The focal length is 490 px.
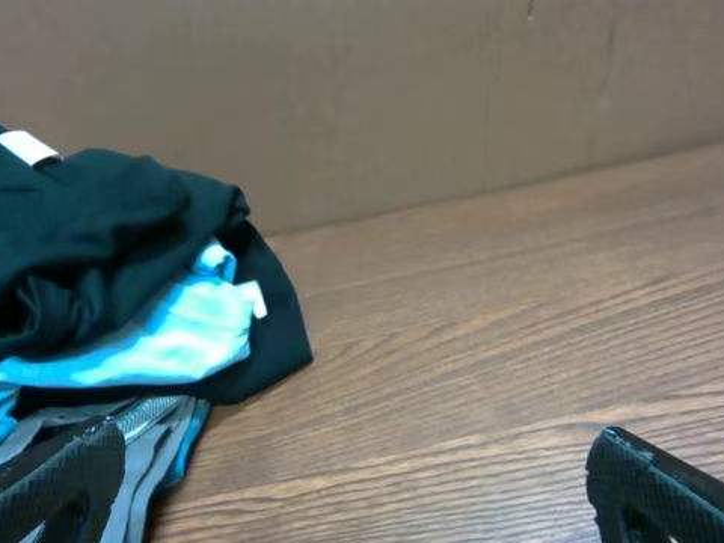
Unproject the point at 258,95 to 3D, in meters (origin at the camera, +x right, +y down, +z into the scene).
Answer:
(-0.112, -0.191, 0.533)

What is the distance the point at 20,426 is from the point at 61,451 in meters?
0.231

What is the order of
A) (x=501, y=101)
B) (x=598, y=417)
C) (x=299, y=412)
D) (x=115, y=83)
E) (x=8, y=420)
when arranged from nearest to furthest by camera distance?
(x=8, y=420), (x=598, y=417), (x=299, y=412), (x=115, y=83), (x=501, y=101)

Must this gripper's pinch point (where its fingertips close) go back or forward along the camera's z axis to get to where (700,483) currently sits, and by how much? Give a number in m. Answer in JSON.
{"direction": "back", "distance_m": 0.026}

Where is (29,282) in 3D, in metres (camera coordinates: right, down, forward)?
(-0.165, 0.006, 0.241)

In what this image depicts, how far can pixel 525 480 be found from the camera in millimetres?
272

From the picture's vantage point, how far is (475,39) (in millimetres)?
529

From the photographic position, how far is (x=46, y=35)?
0.478 m

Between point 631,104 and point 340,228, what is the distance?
0.390 m

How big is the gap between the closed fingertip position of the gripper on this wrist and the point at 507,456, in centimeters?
22.4

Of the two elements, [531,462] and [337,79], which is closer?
[531,462]

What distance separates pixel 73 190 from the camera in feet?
0.979

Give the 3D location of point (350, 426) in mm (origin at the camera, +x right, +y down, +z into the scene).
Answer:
(-8, 104, 329)

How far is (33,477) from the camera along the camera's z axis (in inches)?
2.75

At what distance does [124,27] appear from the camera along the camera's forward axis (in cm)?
48.2

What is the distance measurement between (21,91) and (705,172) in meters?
0.766

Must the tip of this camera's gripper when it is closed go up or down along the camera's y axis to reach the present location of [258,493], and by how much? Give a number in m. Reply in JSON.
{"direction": "down", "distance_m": 0.101}

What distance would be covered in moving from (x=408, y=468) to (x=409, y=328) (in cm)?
13.9

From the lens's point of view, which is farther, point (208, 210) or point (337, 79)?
point (337, 79)

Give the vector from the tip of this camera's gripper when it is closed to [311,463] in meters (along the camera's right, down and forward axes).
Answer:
(-0.031, 0.087, 0.212)

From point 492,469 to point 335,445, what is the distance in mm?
99

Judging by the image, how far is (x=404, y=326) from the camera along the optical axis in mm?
415

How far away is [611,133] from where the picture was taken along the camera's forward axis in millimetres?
617

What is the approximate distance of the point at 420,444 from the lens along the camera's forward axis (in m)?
0.307

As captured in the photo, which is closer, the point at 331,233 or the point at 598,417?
the point at 598,417

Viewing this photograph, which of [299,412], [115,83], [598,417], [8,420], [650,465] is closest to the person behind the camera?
[650,465]

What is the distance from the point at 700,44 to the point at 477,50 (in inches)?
10.87
